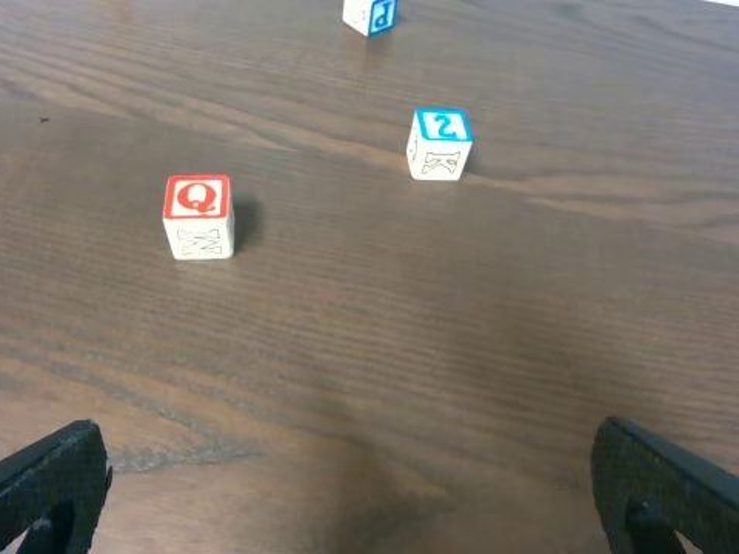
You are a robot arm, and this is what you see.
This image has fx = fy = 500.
Query: Along the approach axis only, how far from the fingertips to the cube located at 197,217?
Result: 15.1 centimeters
Query: Quick one: lateral offset from the jaws to the cube located at 197,217?
Result: Left 6.8 centimeters
